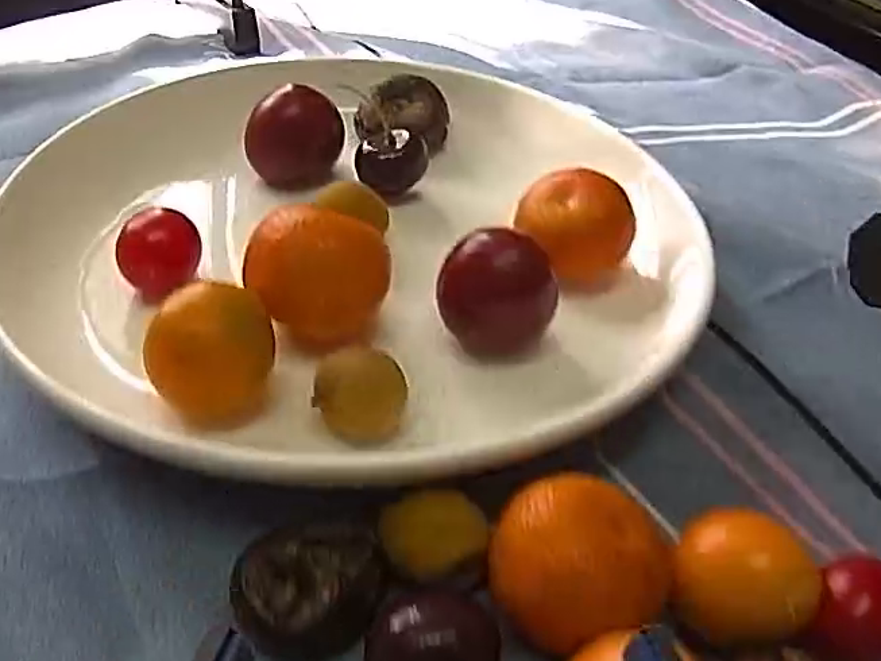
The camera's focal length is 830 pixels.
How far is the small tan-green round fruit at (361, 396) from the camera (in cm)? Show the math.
Physical span ≈ 2.6 cm
Edges: (312, 396), (408, 396)
Span in pixels = 408 - 312 = 96 px
Distance from the camera = focal length · physical span / span in pixels = 830 · 2.6 / 96 = 22.5 cm
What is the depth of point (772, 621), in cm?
18.2
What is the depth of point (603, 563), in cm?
17.8
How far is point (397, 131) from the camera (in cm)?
34.0
